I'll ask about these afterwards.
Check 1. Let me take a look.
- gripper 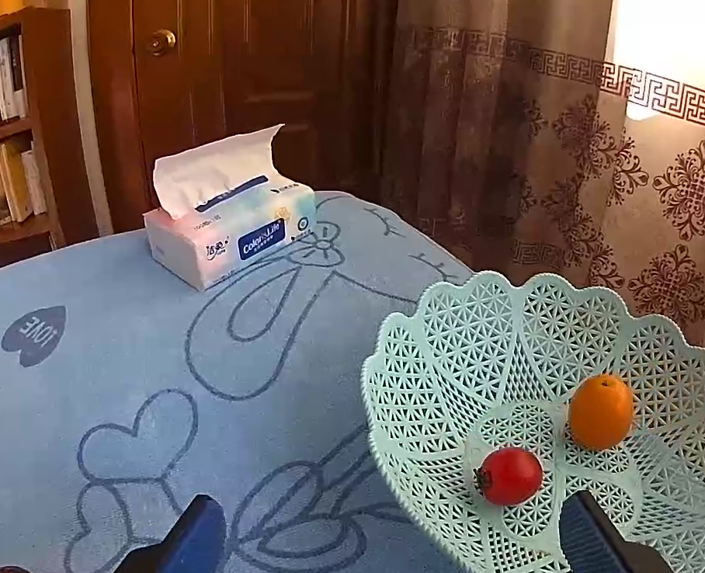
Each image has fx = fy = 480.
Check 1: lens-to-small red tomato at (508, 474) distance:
193mm.
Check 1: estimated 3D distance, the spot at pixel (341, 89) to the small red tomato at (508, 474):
1204mm.
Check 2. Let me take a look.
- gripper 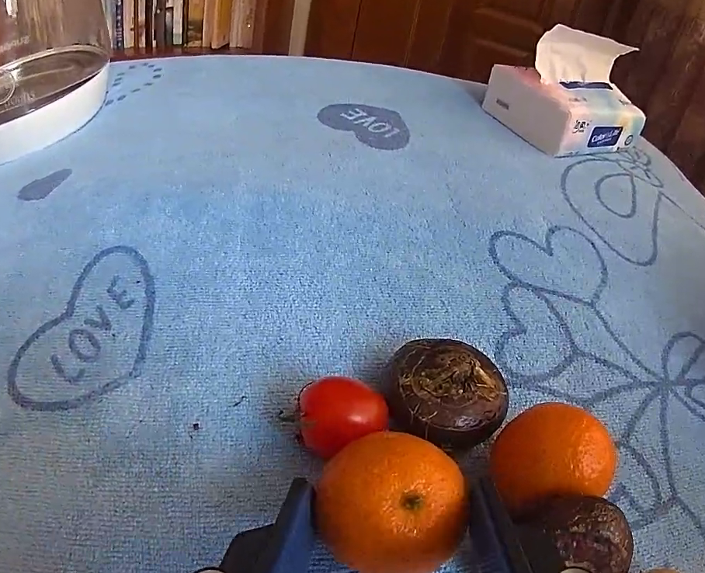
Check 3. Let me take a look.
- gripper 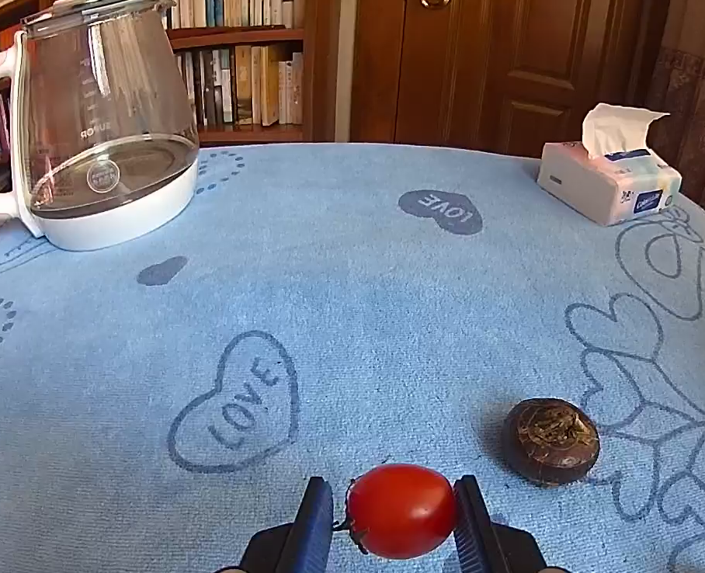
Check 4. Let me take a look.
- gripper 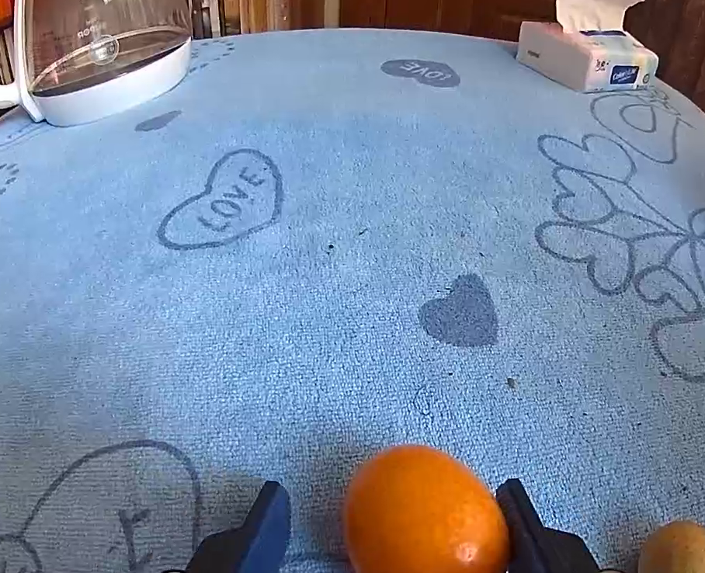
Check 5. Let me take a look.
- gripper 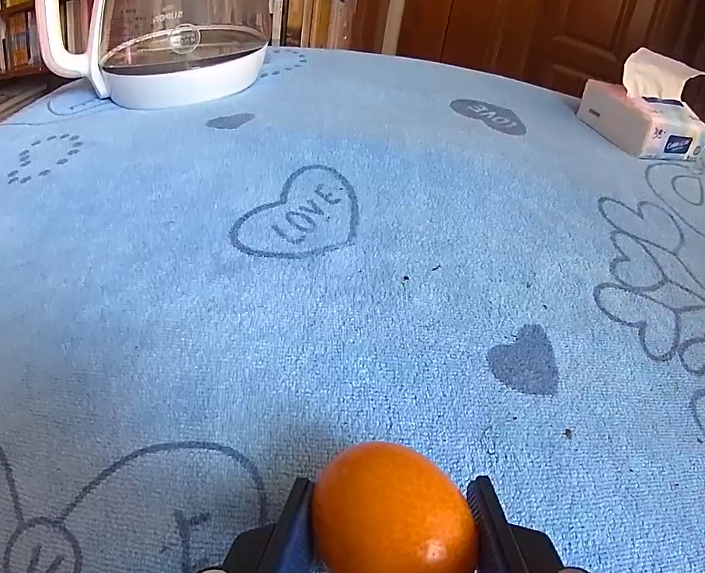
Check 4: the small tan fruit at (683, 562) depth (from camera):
86mm.
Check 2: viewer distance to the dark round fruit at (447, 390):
144mm.
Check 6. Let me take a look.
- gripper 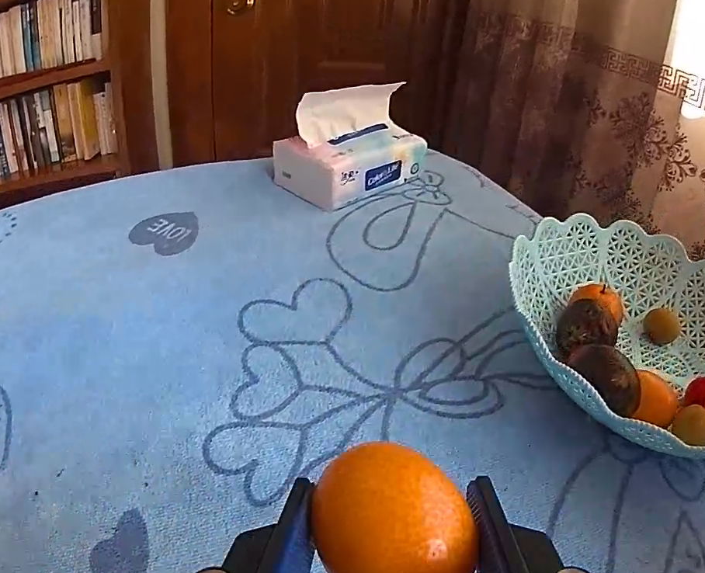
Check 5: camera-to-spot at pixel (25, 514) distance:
108mm.
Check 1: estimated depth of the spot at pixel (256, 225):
385mm.
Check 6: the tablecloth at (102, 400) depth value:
239mm.
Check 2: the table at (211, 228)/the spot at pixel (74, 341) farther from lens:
The table at (211, 228).
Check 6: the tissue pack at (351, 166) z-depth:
419mm.
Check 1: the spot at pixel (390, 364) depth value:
229mm.
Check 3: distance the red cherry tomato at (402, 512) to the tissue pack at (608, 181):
362mm.
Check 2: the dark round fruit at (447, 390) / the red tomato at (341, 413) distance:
35mm.
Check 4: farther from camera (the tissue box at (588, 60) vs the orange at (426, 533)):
The tissue box.
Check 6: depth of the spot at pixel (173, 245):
372mm.
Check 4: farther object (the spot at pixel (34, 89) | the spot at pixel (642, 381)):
The spot at pixel (34, 89).
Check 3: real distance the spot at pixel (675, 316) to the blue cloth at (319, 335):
238mm.
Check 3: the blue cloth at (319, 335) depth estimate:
245mm.
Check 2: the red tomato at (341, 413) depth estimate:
134mm.
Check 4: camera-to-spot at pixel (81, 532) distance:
110mm.
